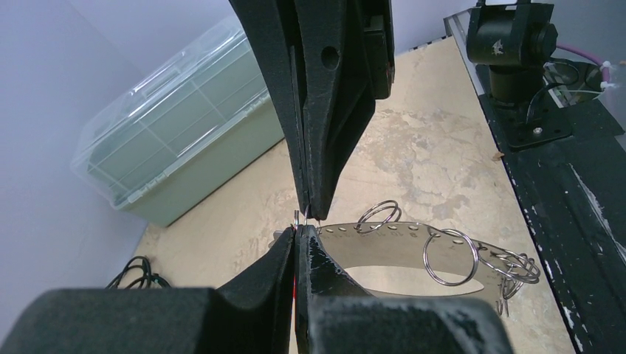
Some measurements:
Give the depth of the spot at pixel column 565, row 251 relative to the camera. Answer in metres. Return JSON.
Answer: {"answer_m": 0.318}
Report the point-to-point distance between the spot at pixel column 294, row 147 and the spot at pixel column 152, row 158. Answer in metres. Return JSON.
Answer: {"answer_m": 0.503}
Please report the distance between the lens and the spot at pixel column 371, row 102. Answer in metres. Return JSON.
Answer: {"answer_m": 0.185}
